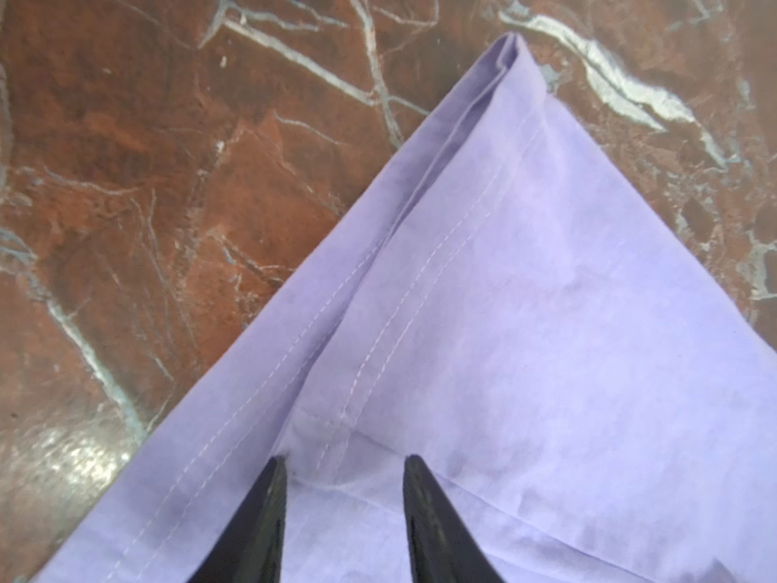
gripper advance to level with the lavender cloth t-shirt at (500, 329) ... 1.3 in
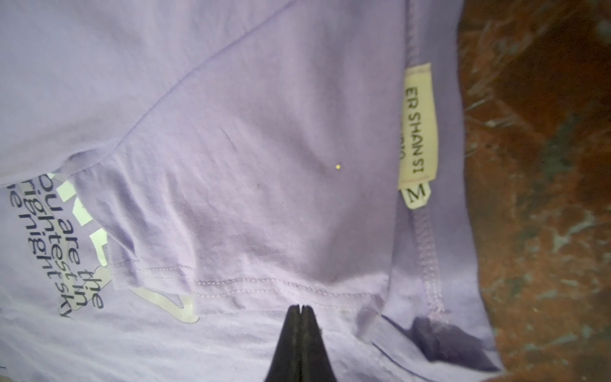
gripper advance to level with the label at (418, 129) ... 0.8 in
